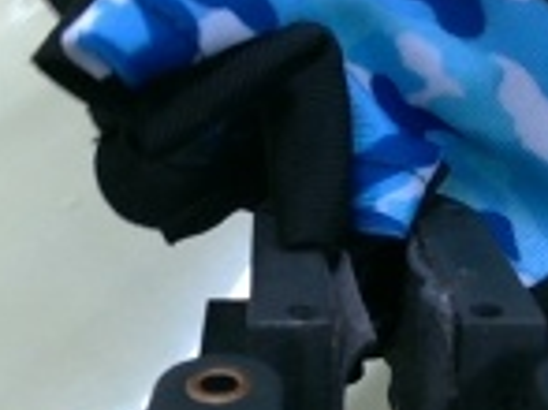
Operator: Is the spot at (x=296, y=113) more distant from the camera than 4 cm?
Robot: yes
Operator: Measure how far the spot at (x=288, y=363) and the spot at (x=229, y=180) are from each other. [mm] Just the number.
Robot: 31
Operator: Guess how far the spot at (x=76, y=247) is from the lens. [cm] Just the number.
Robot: 23.4
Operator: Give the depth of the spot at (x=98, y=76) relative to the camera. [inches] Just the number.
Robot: 3.6
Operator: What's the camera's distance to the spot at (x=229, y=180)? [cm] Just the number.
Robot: 9.9
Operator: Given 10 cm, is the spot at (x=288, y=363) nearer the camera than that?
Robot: yes
